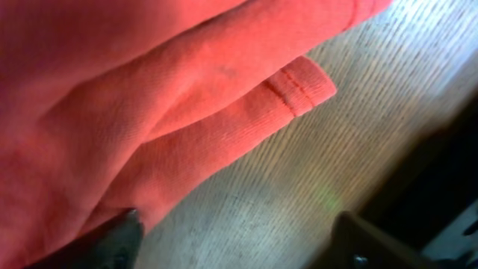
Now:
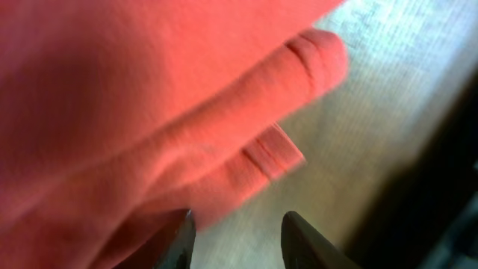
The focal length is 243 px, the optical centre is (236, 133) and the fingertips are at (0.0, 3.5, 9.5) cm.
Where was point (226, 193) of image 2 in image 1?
[243, 129]
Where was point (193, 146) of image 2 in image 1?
[213, 67]
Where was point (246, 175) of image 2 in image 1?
[267, 110]
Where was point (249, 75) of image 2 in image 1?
out of view
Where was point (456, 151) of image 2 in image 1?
out of view
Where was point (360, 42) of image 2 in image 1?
out of view
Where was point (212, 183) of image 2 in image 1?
[228, 117]
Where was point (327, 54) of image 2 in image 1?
out of view
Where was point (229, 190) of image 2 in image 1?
[247, 126]
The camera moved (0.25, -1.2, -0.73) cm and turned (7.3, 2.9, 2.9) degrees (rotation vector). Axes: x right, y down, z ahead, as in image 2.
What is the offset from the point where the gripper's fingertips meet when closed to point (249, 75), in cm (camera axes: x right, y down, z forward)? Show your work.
Match in image 1: out of view, so can't triangulate
Estimated depth ≈ 7.8 cm
Right of the camera = (x − centre x) × depth ÷ focal length = (249 − 236) × 7.8 ÷ 243 = 0.4 cm
Down from the camera = (y − centre y) × depth ÷ focal length = (75 − 133) × 7.8 ÷ 243 = -1.9 cm
Offset = (right, down, depth) − fingertips = (0.4, -1.9, 7.8) − (0.0, 3.5, 9.5) = (0.4, -5.4, -1.7) cm
Between the fingers? no
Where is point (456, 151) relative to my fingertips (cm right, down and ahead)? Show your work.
Match in image 1: out of view, so can't triangulate
Estimated depth ≈ 12.3 cm
Right of the camera ≈ 11.3 cm
Down from the camera ≈ 0.9 cm
Offset = (right, down, depth) − fingertips = (11.3, 0.9, 12.3) − (0.0, 3.5, 9.5) = (11.3, -2.6, 2.8) cm
Between the fingers? no
